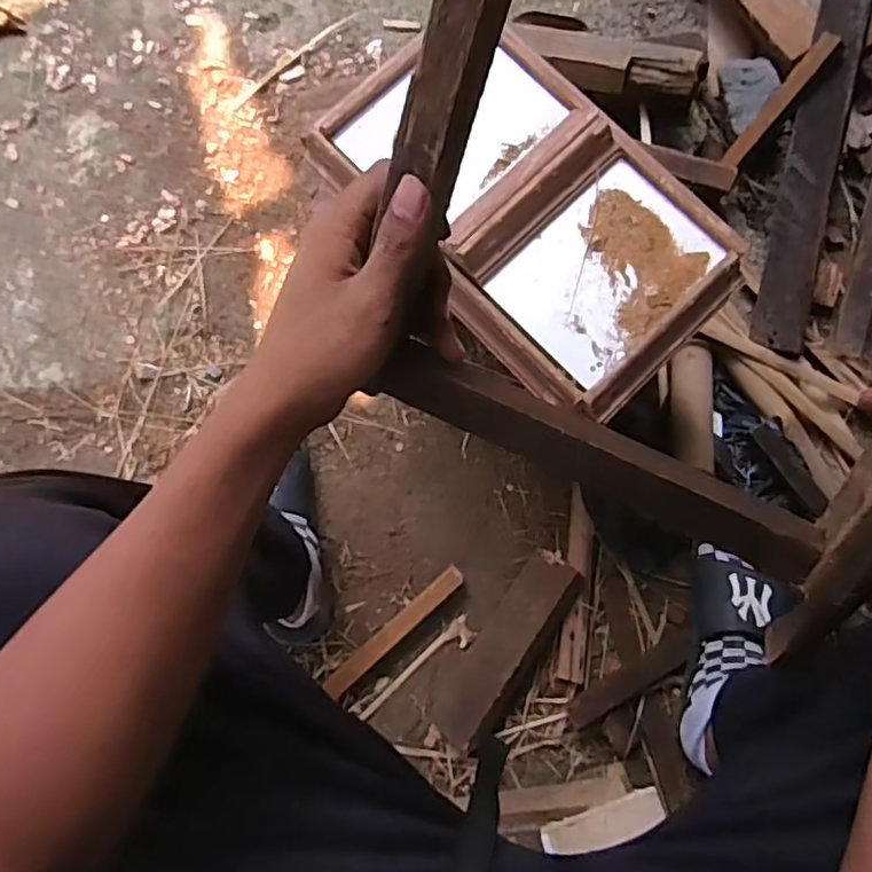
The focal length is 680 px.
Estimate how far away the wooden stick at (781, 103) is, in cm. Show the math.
Edge pixels: (836, 35), (727, 167)
True size ~ 20.8 cm
Apparent size = sqrt((836 - 727)**2 + (167 - 35)**2) = 171 px
Distance = focal length * true size / apparent size = 680 * 20.8 / 171 = 82.7 cm
